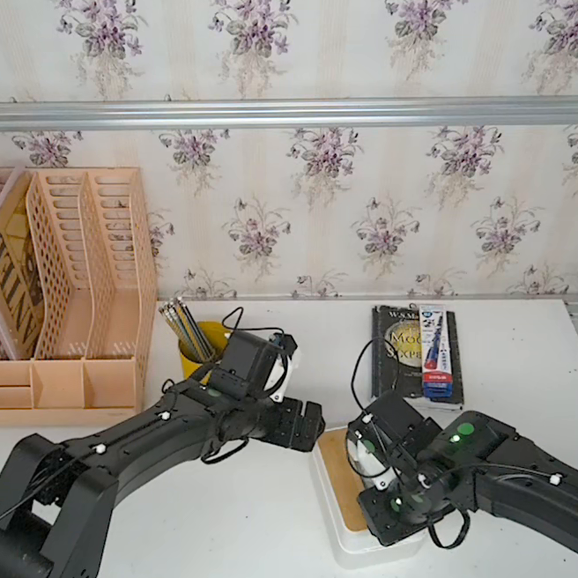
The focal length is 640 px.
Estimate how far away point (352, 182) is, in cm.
109.6
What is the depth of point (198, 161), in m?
1.07
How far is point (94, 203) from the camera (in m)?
1.08
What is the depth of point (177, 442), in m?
0.63
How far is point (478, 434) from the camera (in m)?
0.59
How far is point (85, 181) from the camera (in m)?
1.03
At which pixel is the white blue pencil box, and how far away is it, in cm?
(436, 328), 114.3 cm
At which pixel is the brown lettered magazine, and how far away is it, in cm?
(7, 244), 95.4 cm
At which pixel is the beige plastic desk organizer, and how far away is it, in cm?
(68, 255), 117.0 cm
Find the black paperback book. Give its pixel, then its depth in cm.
(397, 359), 112.2 cm
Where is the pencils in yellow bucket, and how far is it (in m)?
(184, 327), 0.988 m
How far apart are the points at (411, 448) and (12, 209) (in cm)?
70.3
